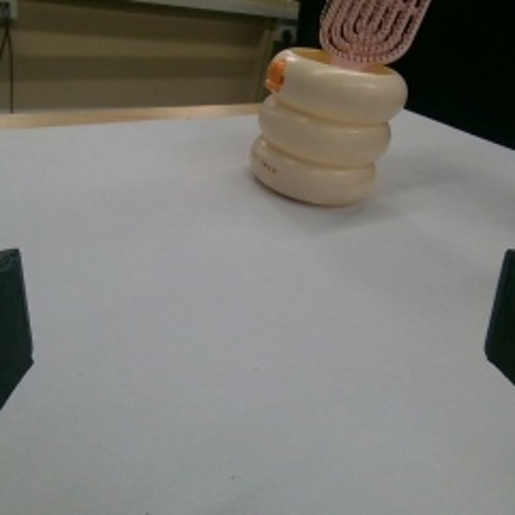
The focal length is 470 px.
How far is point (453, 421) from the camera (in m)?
0.200
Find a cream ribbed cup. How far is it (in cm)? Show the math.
Position in the image: (329, 134)
Opposite edges: (309, 203), (340, 67)
Size in the image = √((340 − 309)² + (203 − 67)²) = 139 px
Actual size ≈ 9.6 cm
Distance from the camera = focal length × actual size ÷ size in the image = 470 × 9.6 ÷ 139 = 32.5 cm
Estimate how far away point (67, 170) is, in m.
0.347
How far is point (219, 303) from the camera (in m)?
0.243
